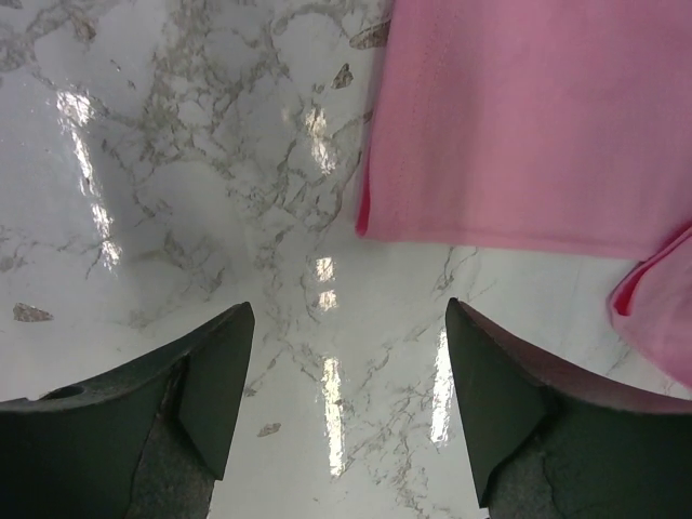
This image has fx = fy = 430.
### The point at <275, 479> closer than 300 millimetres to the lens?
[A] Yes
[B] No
[A]

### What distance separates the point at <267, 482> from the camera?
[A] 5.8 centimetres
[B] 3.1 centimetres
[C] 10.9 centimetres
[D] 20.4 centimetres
[D]

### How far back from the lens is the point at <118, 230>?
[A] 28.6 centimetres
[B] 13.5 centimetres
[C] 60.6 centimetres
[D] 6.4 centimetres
[B]

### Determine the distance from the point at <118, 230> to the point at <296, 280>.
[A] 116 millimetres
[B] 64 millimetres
[B]

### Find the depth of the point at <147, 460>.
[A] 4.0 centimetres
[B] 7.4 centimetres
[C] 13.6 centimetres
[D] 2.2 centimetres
[B]

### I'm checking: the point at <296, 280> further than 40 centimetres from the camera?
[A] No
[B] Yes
[A]

